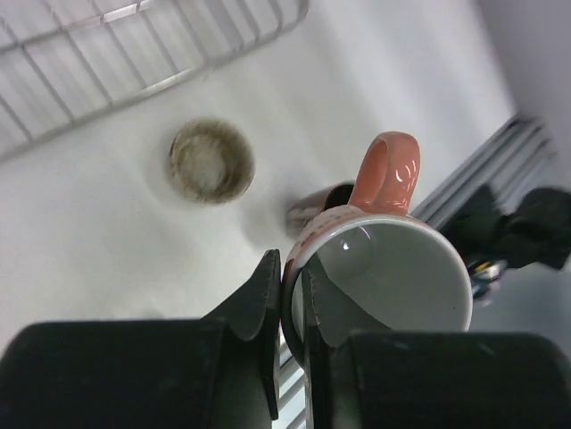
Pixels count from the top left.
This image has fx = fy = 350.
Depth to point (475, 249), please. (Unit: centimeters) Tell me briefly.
The range from the camera to point (475, 249) is 45.2 centimeters.
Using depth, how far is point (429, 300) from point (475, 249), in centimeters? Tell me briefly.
distance from point (429, 300) to point (475, 249) is roughly 35.6 centimeters
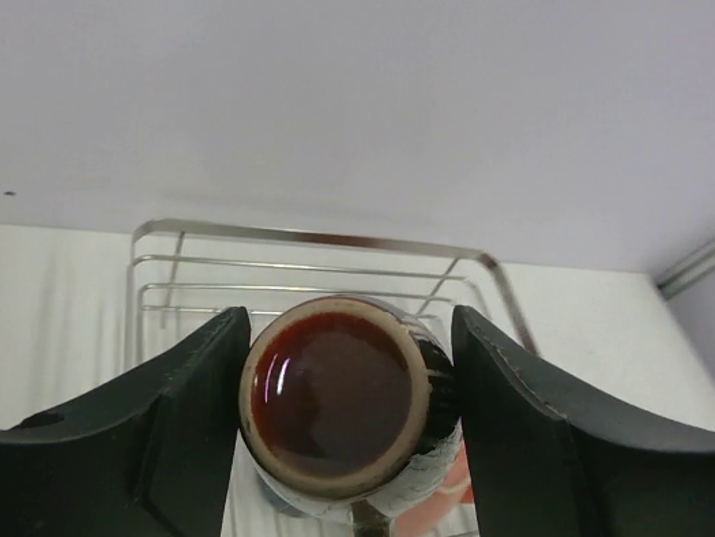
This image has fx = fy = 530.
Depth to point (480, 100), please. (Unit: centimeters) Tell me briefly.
The range from the camera to point (480, 100) is 42.6 centimeters.
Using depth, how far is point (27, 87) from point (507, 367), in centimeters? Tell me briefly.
distance from point (27, 87) to point (507, 367) is roughly 35.2 centimeters
